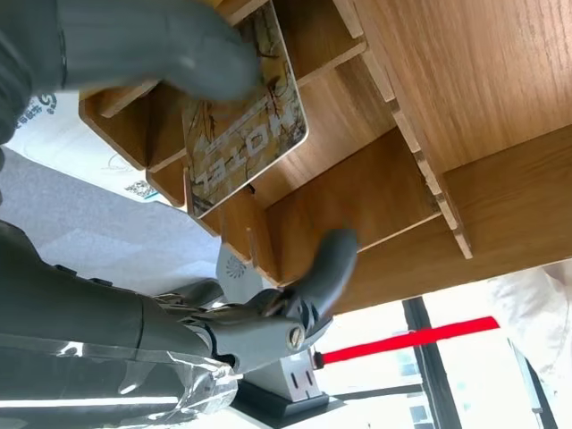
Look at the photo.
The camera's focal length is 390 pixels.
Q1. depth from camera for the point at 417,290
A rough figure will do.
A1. 22 cm

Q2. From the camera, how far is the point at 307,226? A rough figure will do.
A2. 23 cm

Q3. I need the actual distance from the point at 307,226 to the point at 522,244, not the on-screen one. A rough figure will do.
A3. 11 cm

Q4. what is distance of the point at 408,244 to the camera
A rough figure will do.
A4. 23 cm

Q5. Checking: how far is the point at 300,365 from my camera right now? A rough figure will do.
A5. 127 cm

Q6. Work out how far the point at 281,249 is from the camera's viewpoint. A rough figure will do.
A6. 24 cm

